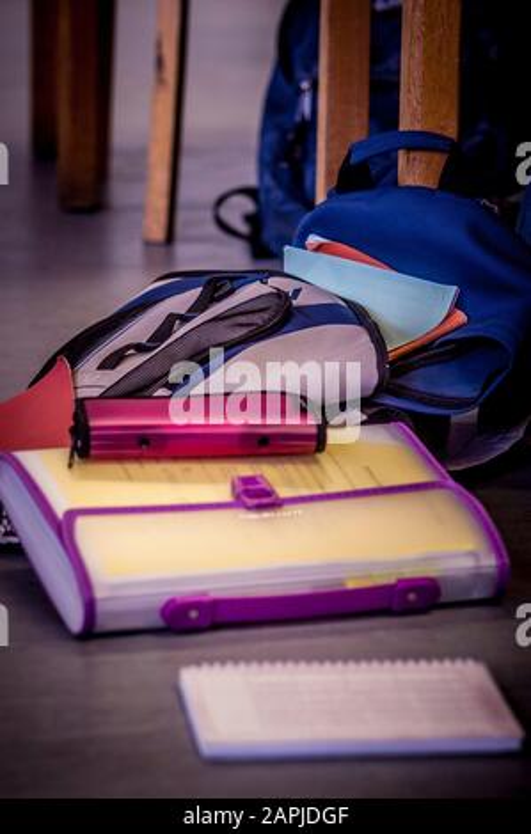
* **the white lined notepad near (347, 710) span:** 22 cm
* **farthest of the blue paper sheet and the white lined notepad near (347, 710):** The blue paper sheet
* **measured distance the blue paper sheet near (377, 293) to the folder handle near (299, 605):** 46 cm
* **the folder handle distance to camera:** 189 cm
